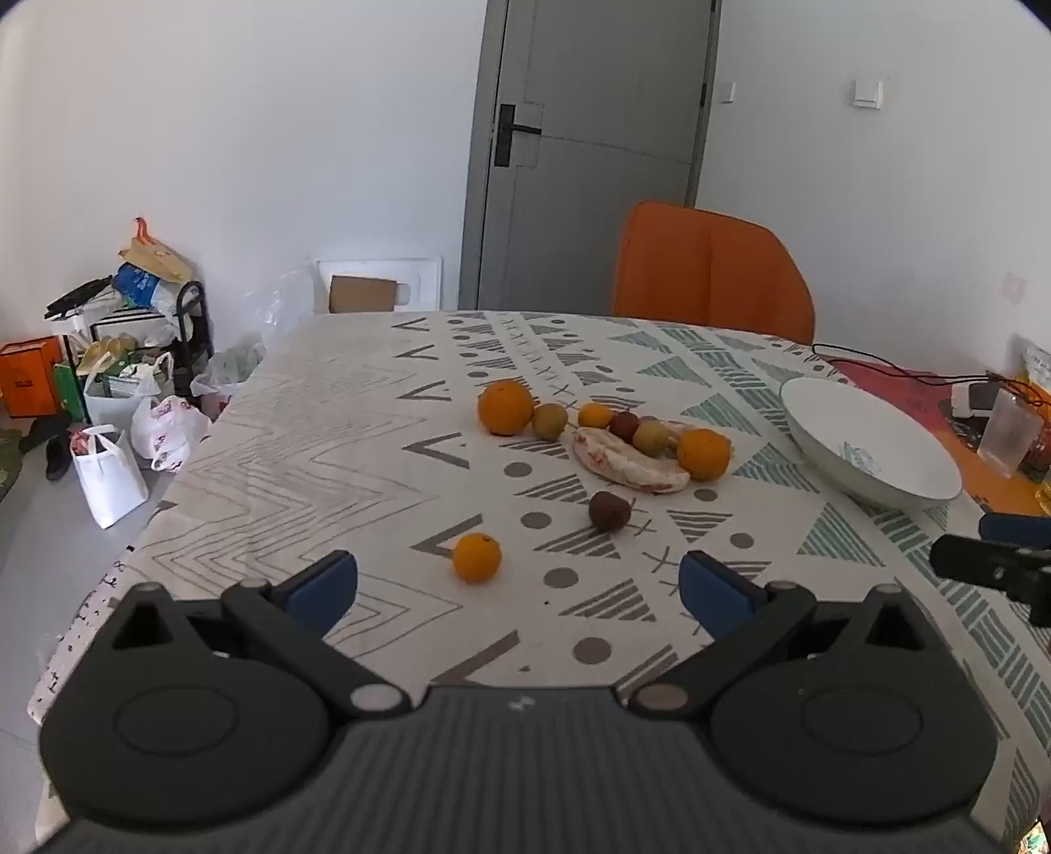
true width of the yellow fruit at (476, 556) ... 24 millimetres
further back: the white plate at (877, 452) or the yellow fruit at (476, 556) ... The white plate
